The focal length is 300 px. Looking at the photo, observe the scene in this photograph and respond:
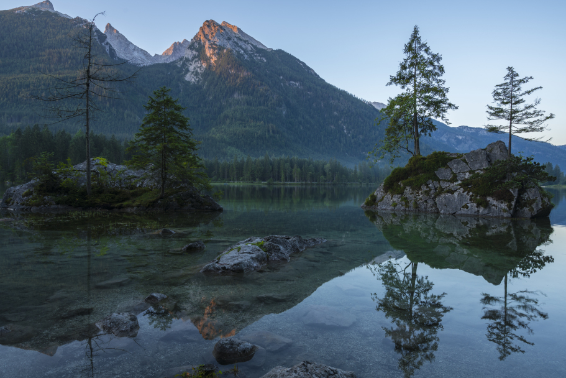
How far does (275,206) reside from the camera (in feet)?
119

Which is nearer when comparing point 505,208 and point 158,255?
point 158,255

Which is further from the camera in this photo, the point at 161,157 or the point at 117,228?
the point at 161,157

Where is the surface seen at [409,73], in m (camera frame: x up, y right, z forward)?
(13.23, 14.53, 33.91)

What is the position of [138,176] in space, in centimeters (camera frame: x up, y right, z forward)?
(126, -1542, 3193)

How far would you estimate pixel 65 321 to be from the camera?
592 cm

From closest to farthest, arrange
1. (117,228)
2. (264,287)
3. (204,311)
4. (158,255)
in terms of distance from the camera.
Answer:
1. (204,311)
2. (264,287)
3. (158,255)
4. (117,228)

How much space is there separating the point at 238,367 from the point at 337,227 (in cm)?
1624

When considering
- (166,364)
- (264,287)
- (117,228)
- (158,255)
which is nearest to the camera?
(166,364)

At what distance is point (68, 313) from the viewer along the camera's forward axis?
634 cm

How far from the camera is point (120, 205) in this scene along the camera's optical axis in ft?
92.3

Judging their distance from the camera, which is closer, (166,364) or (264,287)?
(166,364)

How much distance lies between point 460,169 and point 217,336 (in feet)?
99.9

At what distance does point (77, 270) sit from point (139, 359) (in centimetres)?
628

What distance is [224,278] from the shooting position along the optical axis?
9.09 m

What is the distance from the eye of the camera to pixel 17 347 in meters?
4.92

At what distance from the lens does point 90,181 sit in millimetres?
28252

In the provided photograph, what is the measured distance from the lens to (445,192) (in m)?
28.8

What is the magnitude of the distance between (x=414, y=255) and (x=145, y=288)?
989 cm

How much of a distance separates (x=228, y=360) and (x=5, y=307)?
557cm

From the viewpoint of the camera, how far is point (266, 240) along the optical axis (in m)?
12.8

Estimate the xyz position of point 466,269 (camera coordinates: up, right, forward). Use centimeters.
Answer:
(-277, 630, 997)

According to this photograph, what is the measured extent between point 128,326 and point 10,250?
9.78 meters
